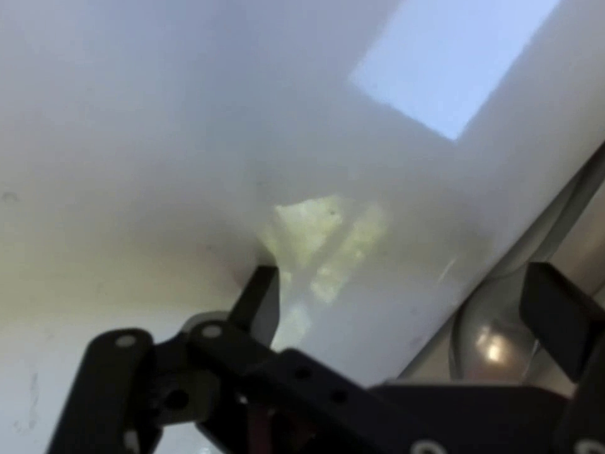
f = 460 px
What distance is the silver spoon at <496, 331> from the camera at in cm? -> About 17.3 centimetres
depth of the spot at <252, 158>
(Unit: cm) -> About 13.2 centimetres
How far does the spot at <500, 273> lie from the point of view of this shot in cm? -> About 17.3 centimetres
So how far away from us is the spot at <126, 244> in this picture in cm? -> About 13.7 centimetres
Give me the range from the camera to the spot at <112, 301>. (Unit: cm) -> About 14.5 centimetres
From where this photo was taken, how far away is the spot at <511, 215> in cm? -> About 16.1 centimetres
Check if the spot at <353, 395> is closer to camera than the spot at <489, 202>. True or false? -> True
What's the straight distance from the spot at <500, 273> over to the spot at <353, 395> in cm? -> About 11.2 centimetres
